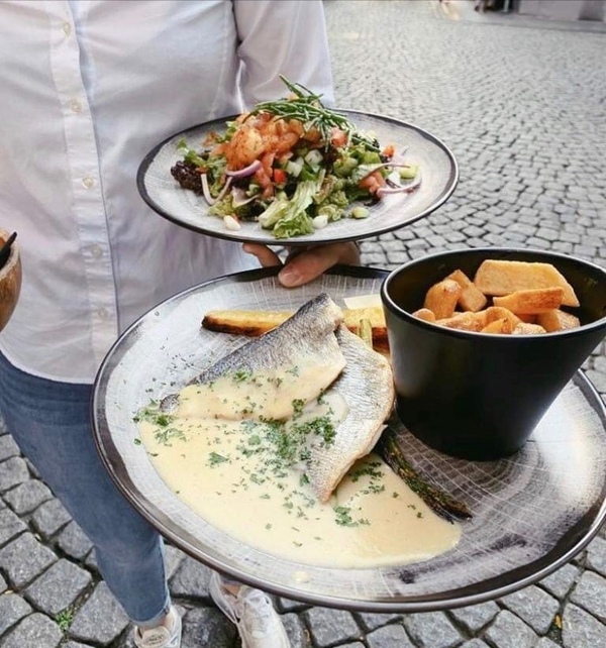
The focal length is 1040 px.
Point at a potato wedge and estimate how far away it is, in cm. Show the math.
Pixel: (521, 279)
Opposite edges: (476, 273), (572, 287)
Apparent span = sqrt((572 - 476)**2 + (287 - 273)**2) = 97 px
Physical span ~ 6.2 cm
Distance from the camera = focal length * physical span / apparent span = 1040 * 6.2 / 97 = 66.5 cm
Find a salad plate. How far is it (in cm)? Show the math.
Pixel: (334, 231)
Opposite edges: (140, 192), (456, 177)
Apparent span = sqrt((456 - 140)**2 + (192 - 177)**2) = 316 px
Physical span ~ 26.0 cm
Distance from the camera = focal length * physical span / apparent span = 1040 * 26.0 / 316 = 85.6 cm
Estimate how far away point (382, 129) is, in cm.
97.3
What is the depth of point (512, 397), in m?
0.620
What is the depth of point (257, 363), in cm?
70.3
